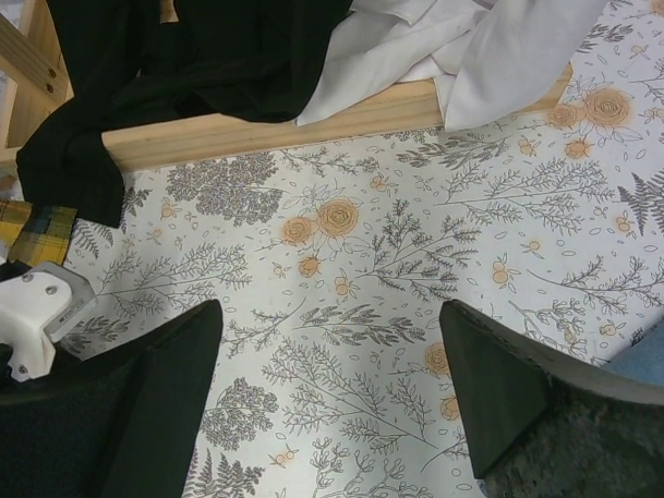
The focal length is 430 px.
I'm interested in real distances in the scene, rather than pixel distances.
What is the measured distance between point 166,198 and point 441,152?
0.28m

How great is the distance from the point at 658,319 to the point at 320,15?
13.52 inches

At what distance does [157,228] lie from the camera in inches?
17.16

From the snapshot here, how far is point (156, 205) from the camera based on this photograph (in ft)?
1.46

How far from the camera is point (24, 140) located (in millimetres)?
454

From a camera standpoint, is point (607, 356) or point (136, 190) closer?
point (607, 356)

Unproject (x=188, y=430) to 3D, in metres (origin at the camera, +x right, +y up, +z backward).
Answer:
(-0.039, -0.050, -0.115)

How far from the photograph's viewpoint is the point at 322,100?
14.69 inches

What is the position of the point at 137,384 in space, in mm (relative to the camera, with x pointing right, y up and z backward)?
(-40, -28, -86)

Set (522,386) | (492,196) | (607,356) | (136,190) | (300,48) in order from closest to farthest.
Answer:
(522,386) → (300,48) → (607,356) → (492,196) → (136,190)

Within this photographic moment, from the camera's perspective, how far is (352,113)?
401 millimetres

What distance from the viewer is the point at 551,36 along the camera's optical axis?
10.26 inches

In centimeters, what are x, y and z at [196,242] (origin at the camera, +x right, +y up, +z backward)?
(-13.4, 0.6, -42.4)

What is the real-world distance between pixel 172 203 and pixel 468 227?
296 mm

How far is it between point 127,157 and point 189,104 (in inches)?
3.48

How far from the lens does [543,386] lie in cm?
7.7

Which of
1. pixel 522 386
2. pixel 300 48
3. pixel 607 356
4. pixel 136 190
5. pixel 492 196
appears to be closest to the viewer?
pixel 522 386

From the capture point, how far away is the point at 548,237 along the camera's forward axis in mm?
375

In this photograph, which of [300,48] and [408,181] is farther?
[408,181]

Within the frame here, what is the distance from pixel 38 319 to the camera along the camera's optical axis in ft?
0.80

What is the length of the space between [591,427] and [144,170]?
18.89 inches

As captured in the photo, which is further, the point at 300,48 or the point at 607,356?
the point at 607,356

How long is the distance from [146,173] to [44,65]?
17.6cm
